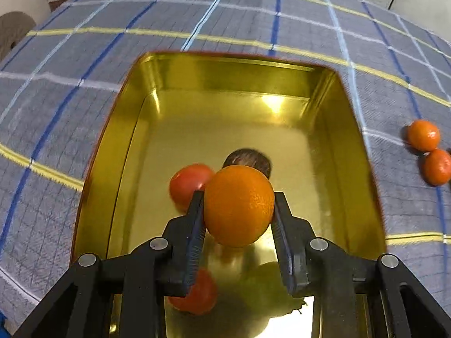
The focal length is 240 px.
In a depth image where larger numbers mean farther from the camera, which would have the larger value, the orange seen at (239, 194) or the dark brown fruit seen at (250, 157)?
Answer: the dark brown fruit
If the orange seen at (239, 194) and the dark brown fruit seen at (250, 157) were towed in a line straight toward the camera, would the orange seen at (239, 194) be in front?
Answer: yes
